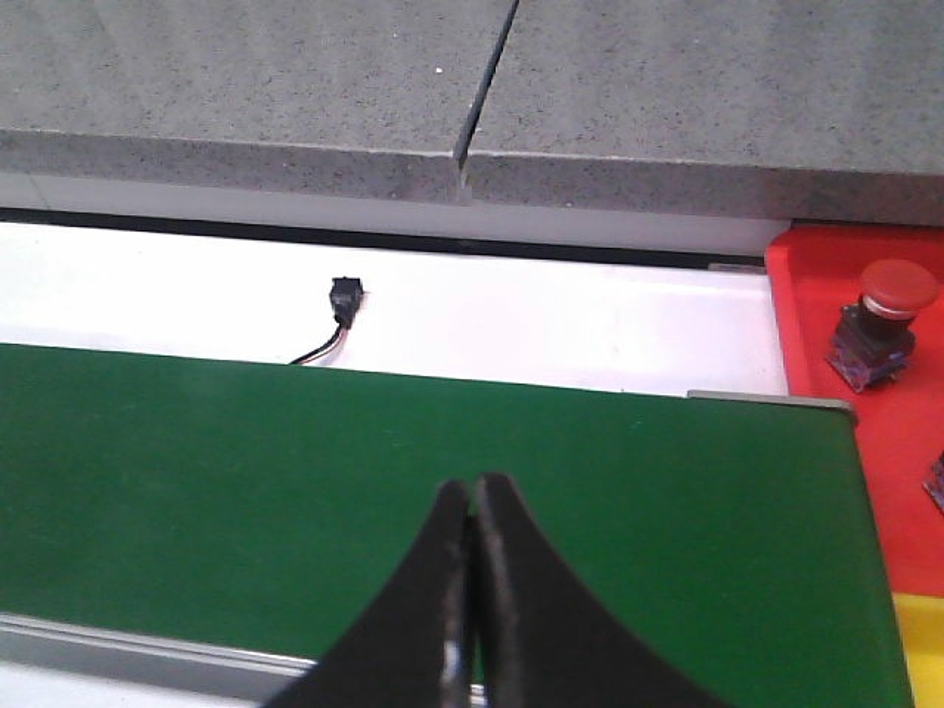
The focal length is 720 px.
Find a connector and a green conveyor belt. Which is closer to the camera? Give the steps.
Connector: pixel (345, 295), depth ≈ 50.5 cm
Green conveyor belt: pixel (224, 502), depth ≈ 33.9 cm
Compare the depths: 33.9 < 50.5
Closer to the camera: green conveyor belt
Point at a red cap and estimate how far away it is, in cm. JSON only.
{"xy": [900, 286], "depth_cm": 38.9}
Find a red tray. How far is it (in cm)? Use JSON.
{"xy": [814, 261], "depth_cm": 49.1}
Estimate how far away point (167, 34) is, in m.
0.62
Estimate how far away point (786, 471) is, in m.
0.33
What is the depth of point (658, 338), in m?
0.48
